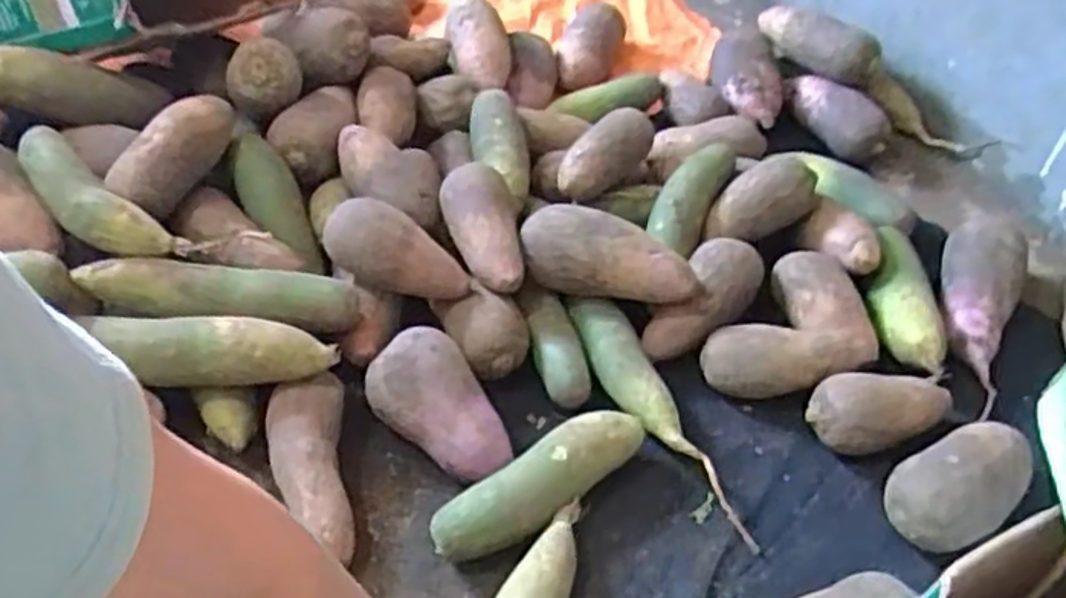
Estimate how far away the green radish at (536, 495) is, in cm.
72.7
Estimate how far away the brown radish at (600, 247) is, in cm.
83.9
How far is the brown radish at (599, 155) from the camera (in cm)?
95.2
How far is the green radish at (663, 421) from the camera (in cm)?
78.4
